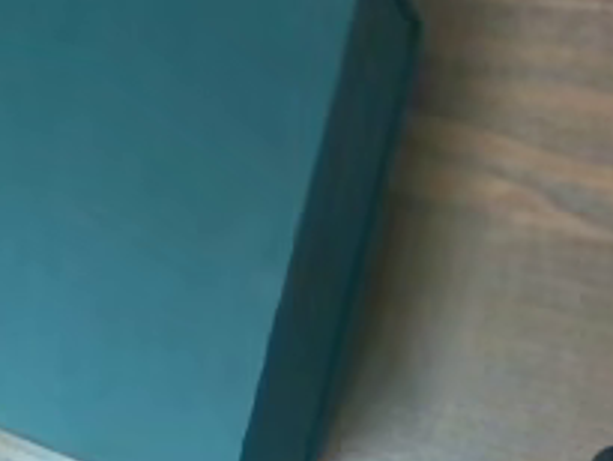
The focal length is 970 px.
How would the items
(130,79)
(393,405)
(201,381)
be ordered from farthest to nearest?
(393,405) > (130,79) > (201,381)

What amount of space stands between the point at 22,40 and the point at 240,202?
10.4 cm

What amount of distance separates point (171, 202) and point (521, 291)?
129 mm

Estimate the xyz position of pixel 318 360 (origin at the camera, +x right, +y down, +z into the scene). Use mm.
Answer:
(2, 44, 343)

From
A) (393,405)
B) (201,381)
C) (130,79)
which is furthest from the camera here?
(393,405)

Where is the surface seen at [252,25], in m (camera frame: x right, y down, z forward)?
(-0.018, -0.065, 0.308)

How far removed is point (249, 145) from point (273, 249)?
0.034 meters

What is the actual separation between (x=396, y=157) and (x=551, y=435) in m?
0.109

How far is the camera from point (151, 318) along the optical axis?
301 mm

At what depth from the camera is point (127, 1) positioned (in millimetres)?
323

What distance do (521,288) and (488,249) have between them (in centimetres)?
1.7

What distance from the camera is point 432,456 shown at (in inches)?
14.05

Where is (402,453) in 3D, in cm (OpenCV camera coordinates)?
(3.1, 7.7, 35.9)

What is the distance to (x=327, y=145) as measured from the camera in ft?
0.993

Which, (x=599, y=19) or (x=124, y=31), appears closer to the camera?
(x=124, y=31)

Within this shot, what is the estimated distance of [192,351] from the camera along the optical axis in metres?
0.296

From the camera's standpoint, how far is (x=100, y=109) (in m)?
0.318

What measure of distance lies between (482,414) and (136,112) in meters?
0.157

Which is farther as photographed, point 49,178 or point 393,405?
point 393,405

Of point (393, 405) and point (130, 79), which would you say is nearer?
point (130, 79)

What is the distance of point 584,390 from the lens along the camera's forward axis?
34.8 centimetres

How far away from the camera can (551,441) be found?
348 millimetres

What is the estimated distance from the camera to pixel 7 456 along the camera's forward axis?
0.400 meters
